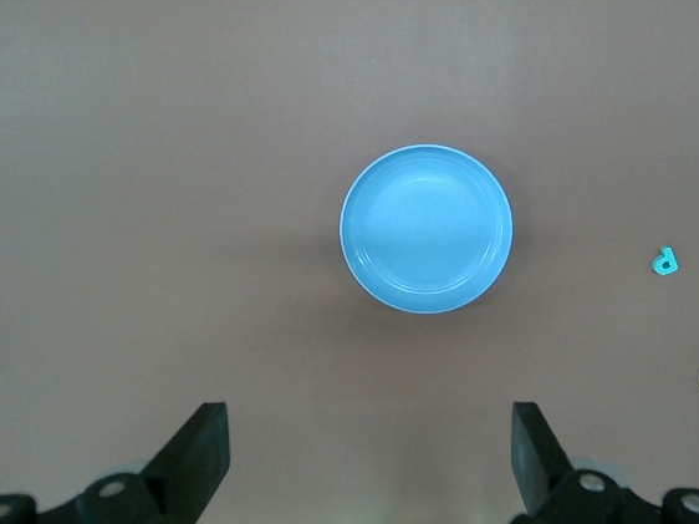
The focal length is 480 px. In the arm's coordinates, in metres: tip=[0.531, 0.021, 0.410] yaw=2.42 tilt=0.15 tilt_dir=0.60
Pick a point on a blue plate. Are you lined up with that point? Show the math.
Blue plate: pixel (425, 229)
Going straight down, the gripper lands at: (405, 204)
Error right in the image ≈ 0.024 m
Error up in the image ≈ -0.030 m
Image right, in the arm's axes = (cos(yaw), sin(yaw)) = (cos(2.42), sin(2.42)) = (-0.751, 0.661)
Image up, in the arm's axes = (-sin(yaw), cos(yaw)) = (-0.661, -0.751)
Move = error right × image right + error up × image up = 0.024 × (-0.751, 0.661) + (-0.030) × (-0.661, -0.751) = (0.002, 0.038) m
New position = tip + move = (0.531, 0.021) + (0.002, 0.038) = (0.533, 0.059) m
Length of the move = √(0.002² + 0.038²) = 0.038 m
Lined up (within 0.02 m)? 0.038 ≥ 0.02, so no
